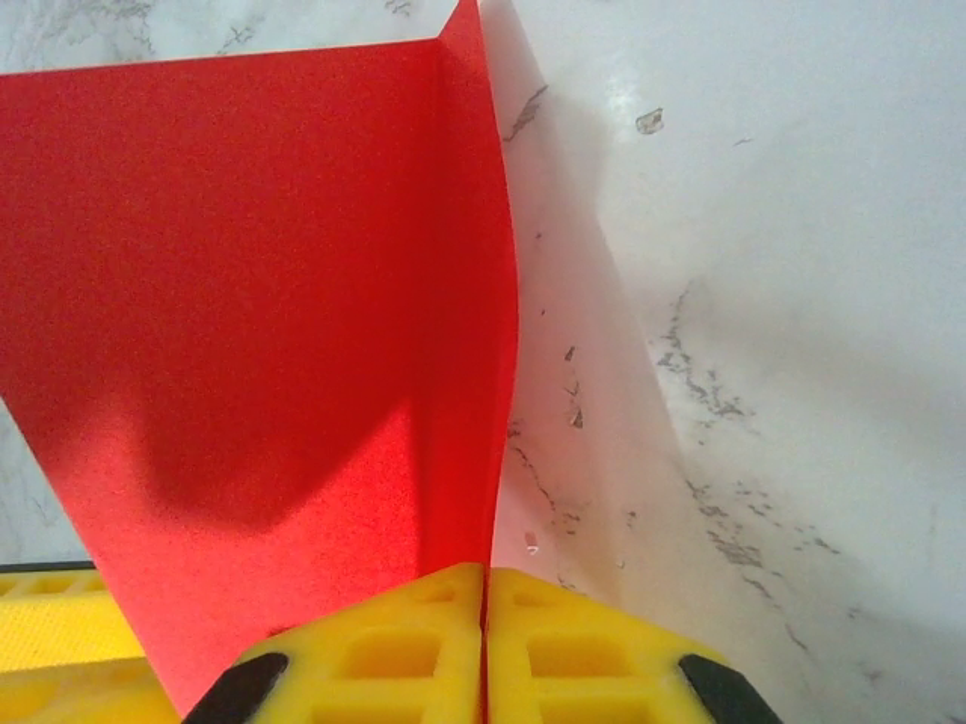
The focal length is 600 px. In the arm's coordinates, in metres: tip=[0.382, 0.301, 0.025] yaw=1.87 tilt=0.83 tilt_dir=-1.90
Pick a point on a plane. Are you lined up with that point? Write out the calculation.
Plane: pixel (257, 302)
Spot straight below the gripper: (524, 580)
Gap right in the picture ≈ -0.031 m
Gap up in the picture ≈ 0.046 m
Picture right, in the arm's axes = (cos(yaw), sin(yaw)) = (cos(1.87), sin(1.87)) = (-0.295, 0.956)
Picture up, in the arm's axes = (-sin(yaw), cos(yaw)) = (-0.956, -0.295)
Move = gap right × picture right + gap up × picture up = -0.031 × (-0.295, 0.956) + 0.046 × (-0.956, -0.295) = (-0.035, -0.043) m
Goal = tip + move = (0.382, 0.301) + (-0.035, -0.043) = (0.347, 0.258) m
Length of the move = √((-0.035)² + (-0.043)²) = 0.055 m
Lined up (within 0.02 m)? 0.055 ≥ 0.02, so no
